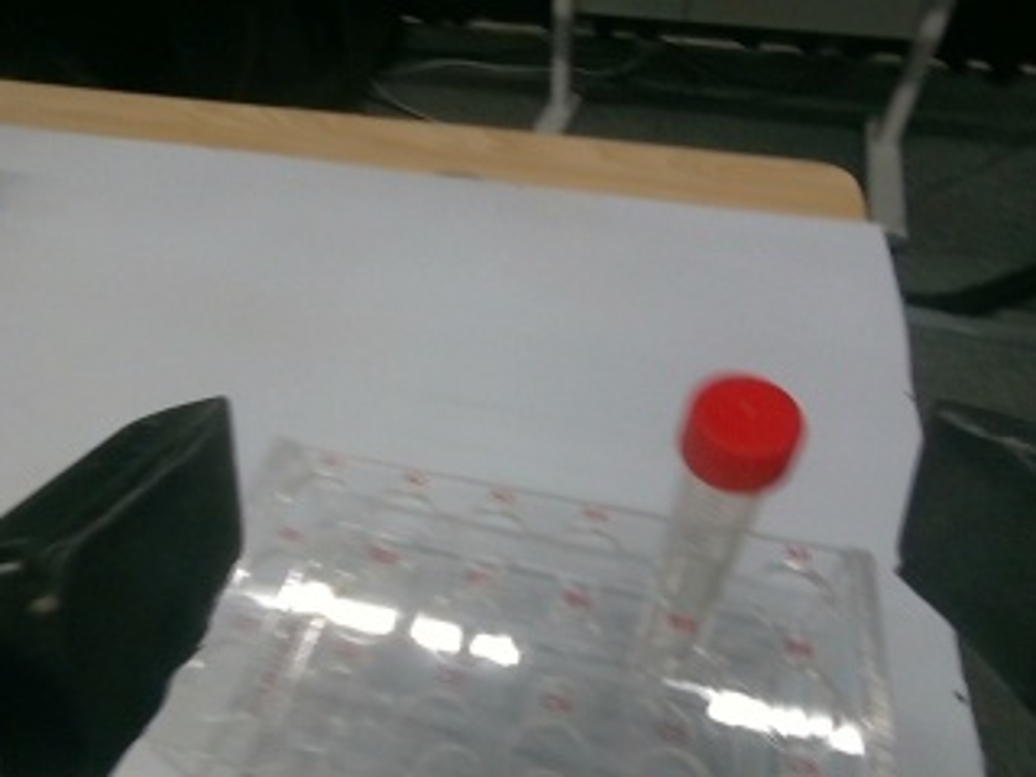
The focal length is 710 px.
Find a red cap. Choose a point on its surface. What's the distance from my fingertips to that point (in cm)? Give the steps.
Where the fingertips would meet: at (553, 429), depth ~ 11.2 cm
Red cap: at (743, 425), depth ~ 12.2 cm
Ahead = object depth - fingertip depth = 12.2 - 11.2 = 1.0 cm
Right of the fingertips ~ 3.4 cm
Down from the fingertips ~ 0.0 cm
Distance = sqrt(ahead**2 + right**2 + down**2) = sqrt(1.0**2 + 3.4**2 + 0.0**2) = 3.5 cm
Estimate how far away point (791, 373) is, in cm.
30.3
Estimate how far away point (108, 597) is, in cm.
6.2
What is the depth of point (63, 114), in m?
0.54
